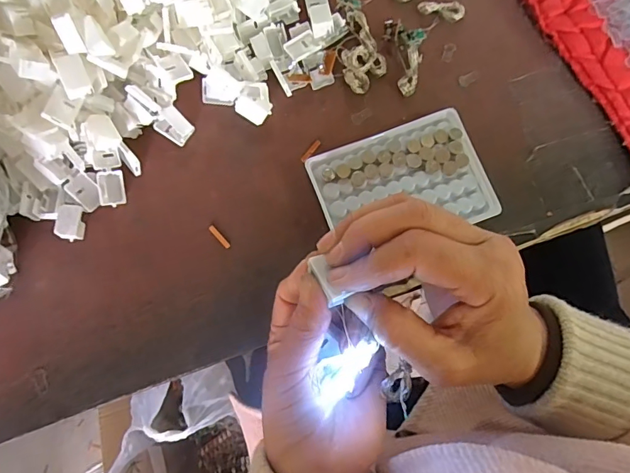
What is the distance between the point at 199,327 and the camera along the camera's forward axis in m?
0.340

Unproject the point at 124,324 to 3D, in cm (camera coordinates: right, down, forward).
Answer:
(-14.5, 6.7, 34.1)

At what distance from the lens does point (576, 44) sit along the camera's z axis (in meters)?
0.372

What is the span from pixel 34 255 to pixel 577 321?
37.9 centimetres

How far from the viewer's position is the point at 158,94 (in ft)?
1.173

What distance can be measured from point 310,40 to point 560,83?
0.211m

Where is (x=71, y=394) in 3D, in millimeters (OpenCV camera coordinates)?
(-178, 116, 329)

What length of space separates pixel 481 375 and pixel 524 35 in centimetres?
30.5

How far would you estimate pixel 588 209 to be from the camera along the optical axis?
0.352 meters

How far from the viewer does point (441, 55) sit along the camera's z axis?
380 mm

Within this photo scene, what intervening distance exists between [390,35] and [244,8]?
0.400 feet

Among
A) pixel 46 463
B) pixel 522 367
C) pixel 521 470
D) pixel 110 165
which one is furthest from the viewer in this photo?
pixel 46 463

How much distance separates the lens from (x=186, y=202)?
1.168 ft

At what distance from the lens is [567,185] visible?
0.358m

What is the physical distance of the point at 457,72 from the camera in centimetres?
37.6

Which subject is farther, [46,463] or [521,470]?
[46,463]

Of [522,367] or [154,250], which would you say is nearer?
[522,367]

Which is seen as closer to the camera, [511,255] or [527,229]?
[511,255]

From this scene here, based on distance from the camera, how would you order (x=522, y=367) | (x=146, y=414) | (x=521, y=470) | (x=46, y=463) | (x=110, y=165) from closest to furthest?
(x=521, y=470), (x=522, y=367), (x=110, y=165), (x=146, y=414), (x=46, y=463)

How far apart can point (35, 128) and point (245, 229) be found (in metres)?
0.160

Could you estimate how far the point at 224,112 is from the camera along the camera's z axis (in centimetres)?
37.0

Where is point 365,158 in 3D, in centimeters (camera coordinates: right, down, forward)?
(4.0, -6.1, 35.2)

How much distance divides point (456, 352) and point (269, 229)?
18.4 cm
